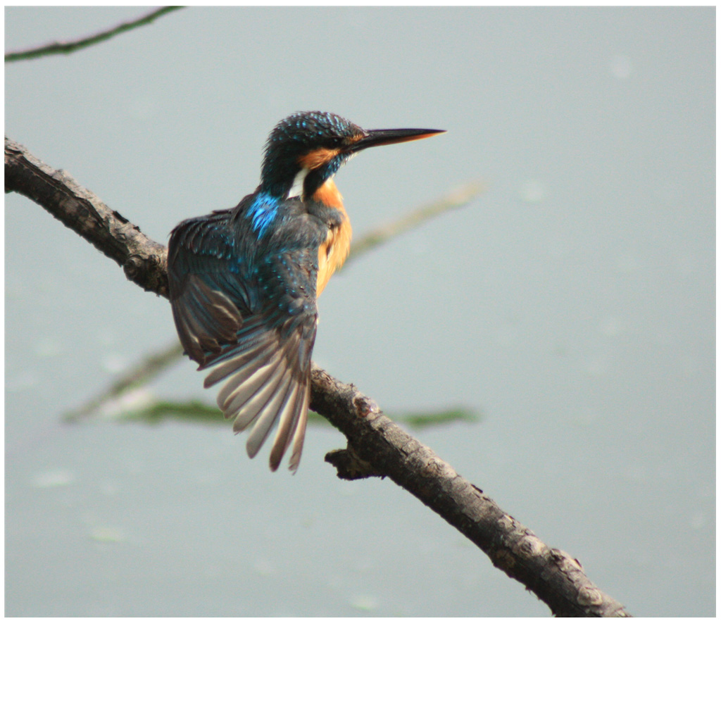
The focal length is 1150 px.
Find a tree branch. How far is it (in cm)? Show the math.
Pixel: (342, 411)
Edge pixels: (5, 151), (628, 614)
Span in pixels = sqrt((628 - 5)^2 + (614 - 151)^2) = 776 px
Actual span: about 26.2 cm
Depth = focal length * actual span / span in pixels = 1150 * 26.2 / 776 = 38.8 cm
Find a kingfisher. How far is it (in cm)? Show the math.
Pixel: (269, 278)
Edge pixels: (248, 454), (315, 111)
Span in pixels = sqrt((315 - 248)^2 + (454 - 111)^2) = 349 px
Actual span: about 13.2 cm
Depth = focal length * actual span / span in pixels = 1150 * 13.2 / 349 = 43.5 cm
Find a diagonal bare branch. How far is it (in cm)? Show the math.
Pixel: (87, 39)
Edge pixels: (5, 61), (181, 8)
Span in pixels = sqrt((181 - 5)^2 + (61 - 8)^2) = 184 px
Actual span: about 7.0 cm
Depth = focal length * actual span / span in pixels = 1150 * 7.0 / 184 = 43.8 cm
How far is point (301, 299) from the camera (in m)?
0.423
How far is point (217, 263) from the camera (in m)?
0.443
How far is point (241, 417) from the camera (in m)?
0.386
